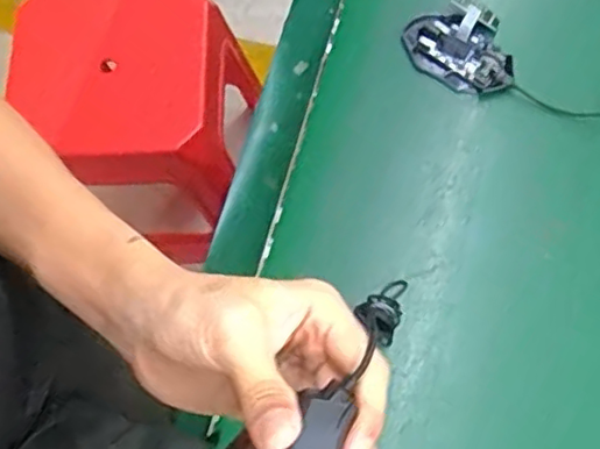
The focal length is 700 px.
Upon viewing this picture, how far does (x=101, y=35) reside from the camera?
1.064 meters

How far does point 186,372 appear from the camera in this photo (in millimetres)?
317

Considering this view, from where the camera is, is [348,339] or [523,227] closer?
[348,339]

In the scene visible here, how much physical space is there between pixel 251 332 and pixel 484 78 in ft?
1.547

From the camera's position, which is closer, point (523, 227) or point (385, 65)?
point (523, 227)

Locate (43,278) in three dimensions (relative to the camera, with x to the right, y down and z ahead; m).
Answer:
(-0.126, 0.027, 0.362)

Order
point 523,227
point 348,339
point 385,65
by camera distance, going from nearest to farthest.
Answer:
point 348,339
point 523,227
point 385,65

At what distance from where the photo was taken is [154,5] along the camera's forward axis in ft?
3.482

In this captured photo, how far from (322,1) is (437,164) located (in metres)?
0.218

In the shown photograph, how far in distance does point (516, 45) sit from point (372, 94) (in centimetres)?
15.1

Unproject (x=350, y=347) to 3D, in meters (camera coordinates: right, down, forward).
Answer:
(0.022, 0.053, 0.295)

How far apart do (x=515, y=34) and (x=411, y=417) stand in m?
0.385

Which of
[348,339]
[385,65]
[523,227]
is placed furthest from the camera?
[385,65]

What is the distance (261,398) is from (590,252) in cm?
45.0

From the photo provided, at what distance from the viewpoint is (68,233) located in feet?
1.162

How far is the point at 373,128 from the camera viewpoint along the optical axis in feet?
2.198

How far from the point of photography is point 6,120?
0.406 metres

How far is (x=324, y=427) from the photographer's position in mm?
256

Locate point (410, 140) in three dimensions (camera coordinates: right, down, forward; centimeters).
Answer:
(10.8, -8.0, 66.1)

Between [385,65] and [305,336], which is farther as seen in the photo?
[385,65]

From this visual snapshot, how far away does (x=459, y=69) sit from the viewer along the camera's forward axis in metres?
0.677

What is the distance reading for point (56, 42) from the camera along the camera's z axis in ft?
3.498

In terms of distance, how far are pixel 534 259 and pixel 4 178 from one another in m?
0.444
